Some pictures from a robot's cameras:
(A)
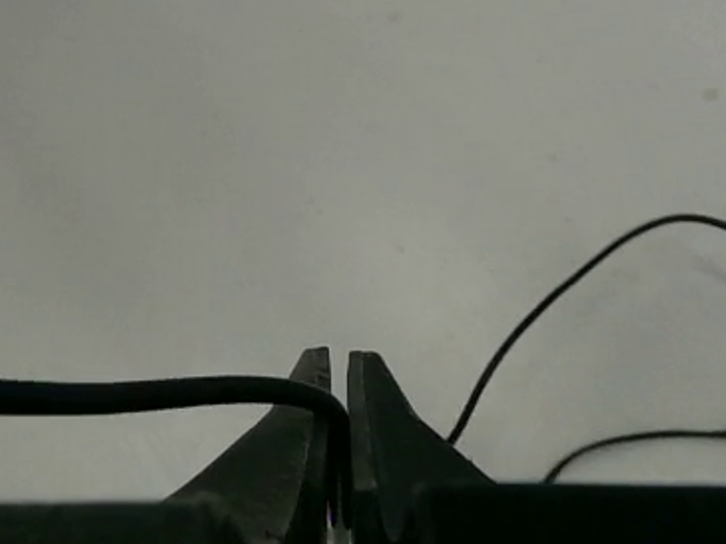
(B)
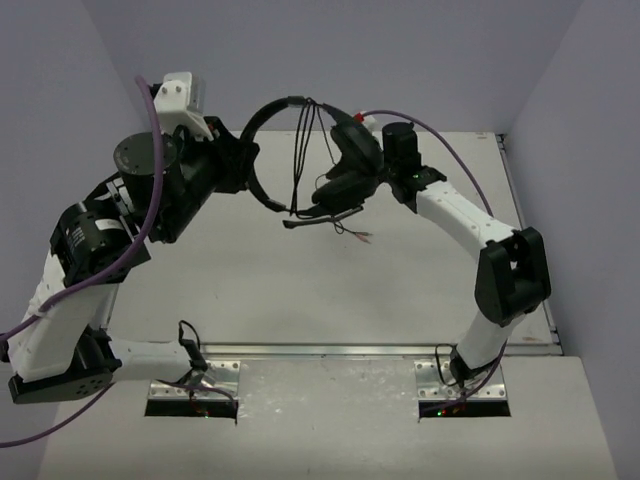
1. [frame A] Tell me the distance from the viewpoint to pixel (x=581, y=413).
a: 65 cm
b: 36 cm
b
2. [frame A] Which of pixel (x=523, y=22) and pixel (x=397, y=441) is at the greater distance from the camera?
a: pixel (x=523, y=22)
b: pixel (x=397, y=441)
a
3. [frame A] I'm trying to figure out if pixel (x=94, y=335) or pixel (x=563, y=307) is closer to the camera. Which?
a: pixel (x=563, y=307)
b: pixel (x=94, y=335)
a
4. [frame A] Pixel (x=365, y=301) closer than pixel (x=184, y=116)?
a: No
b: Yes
b
